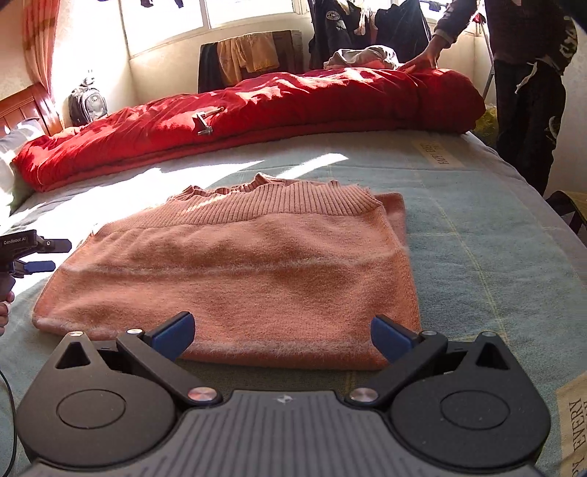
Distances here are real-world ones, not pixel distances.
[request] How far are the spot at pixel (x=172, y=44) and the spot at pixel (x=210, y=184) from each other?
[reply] 85.4 in
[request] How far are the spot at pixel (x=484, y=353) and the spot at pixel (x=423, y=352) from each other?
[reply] 1.0 in
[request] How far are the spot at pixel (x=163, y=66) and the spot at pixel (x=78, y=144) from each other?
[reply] 63.2 in
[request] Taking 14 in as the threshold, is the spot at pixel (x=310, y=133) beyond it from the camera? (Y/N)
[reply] Y
